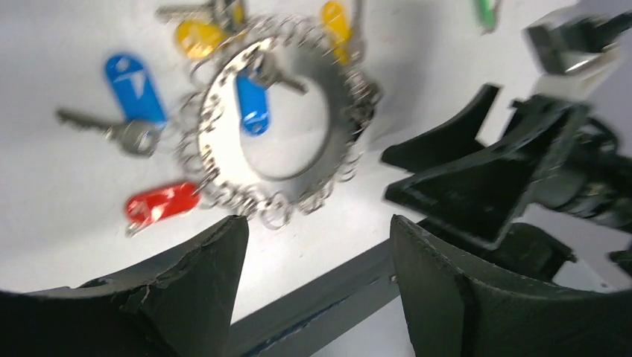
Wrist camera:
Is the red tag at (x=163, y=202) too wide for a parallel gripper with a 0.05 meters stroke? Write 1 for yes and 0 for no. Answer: 0
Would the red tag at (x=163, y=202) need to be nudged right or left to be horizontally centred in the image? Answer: right
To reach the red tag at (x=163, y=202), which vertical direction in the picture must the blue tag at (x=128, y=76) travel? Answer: down
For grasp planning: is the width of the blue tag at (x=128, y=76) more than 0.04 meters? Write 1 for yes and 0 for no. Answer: 0
